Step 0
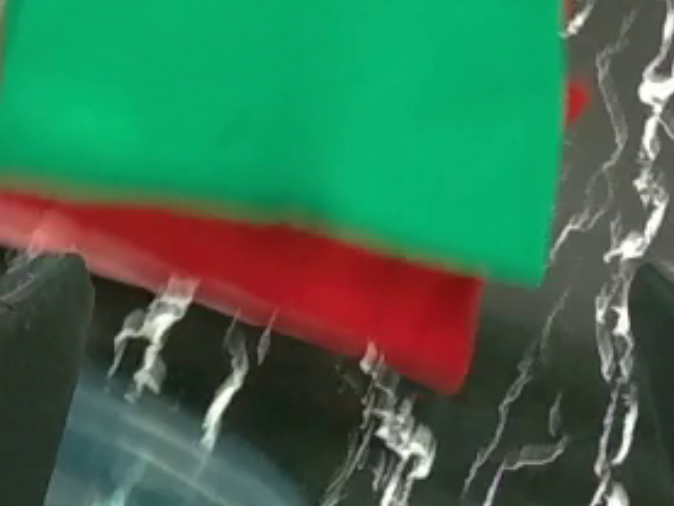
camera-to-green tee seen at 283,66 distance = 0.363 m.
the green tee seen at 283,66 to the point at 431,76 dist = 0.061 m.
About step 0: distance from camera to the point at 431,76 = 0.378 m.
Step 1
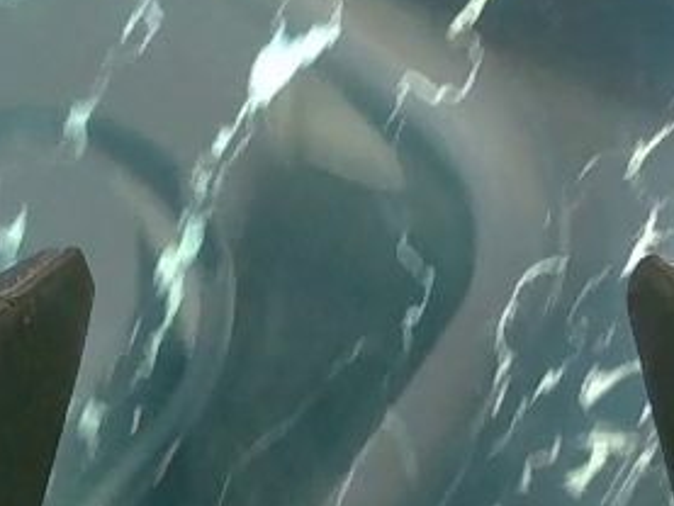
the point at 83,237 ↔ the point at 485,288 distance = 0.094 m.
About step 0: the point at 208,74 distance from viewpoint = 0.356 m.
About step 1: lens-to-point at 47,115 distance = 0.231 m.
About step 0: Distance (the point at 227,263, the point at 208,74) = 0.078 m.
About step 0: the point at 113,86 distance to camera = 0.346 m.
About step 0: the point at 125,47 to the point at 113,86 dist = 0.016 m.
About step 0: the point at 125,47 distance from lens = 0.349 m.
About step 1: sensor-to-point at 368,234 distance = 0.226 m.
